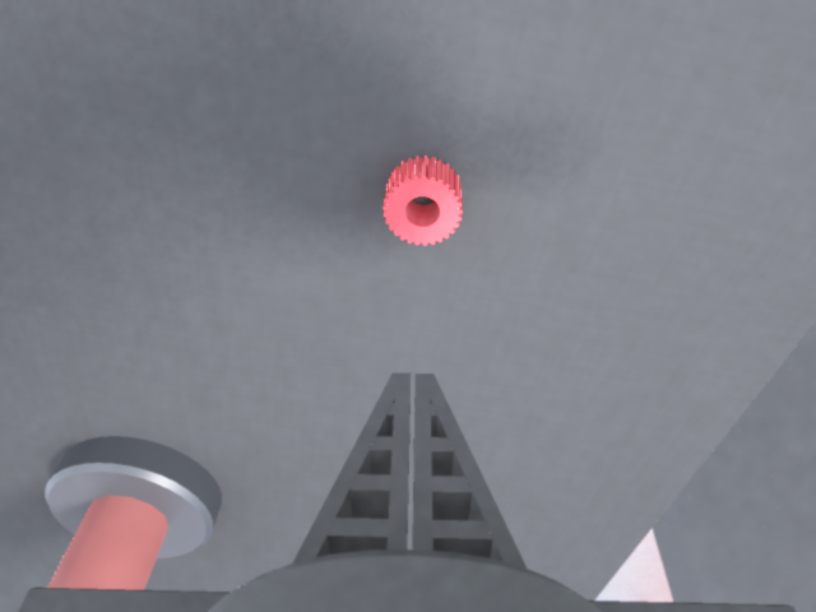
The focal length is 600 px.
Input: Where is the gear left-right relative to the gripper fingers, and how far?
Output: Right: 0.3 cm
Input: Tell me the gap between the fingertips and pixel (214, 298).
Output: 14.4 cm
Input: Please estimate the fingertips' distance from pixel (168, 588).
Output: 37.4 cm
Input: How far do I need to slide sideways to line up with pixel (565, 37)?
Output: Right: 4.5 cm
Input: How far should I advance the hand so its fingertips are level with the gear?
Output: 9.2 cm
